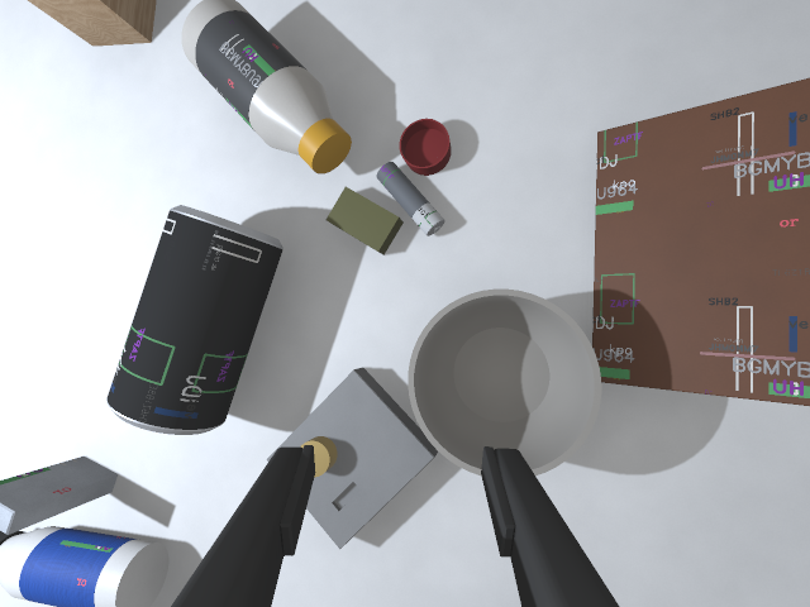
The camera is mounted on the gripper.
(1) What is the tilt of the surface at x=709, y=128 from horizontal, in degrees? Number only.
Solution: 30
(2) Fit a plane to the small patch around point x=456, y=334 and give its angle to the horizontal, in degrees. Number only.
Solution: 57
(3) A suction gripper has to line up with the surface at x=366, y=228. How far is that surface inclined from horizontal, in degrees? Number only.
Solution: 0
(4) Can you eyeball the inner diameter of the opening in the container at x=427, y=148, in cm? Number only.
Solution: 3
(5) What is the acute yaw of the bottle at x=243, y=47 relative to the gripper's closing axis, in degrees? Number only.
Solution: 46
